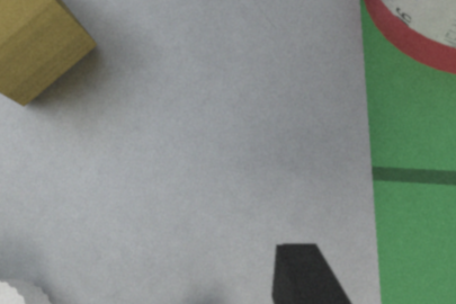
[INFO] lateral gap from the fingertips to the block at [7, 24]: 1.2 in to the left
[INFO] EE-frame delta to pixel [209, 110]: 0.9 in to the right, 0.5 in up, 2.1 in forward
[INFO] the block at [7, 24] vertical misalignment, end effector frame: 1.5 in up
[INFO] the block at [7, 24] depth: 5.3 in
